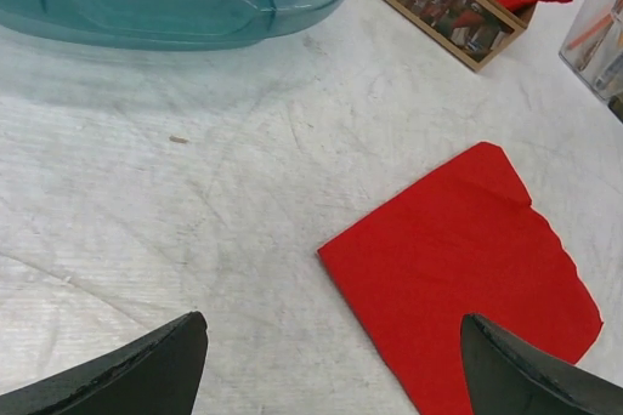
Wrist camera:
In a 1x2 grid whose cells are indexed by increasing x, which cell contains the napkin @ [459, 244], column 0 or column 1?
Column 1
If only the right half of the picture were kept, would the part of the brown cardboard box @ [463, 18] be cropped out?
No
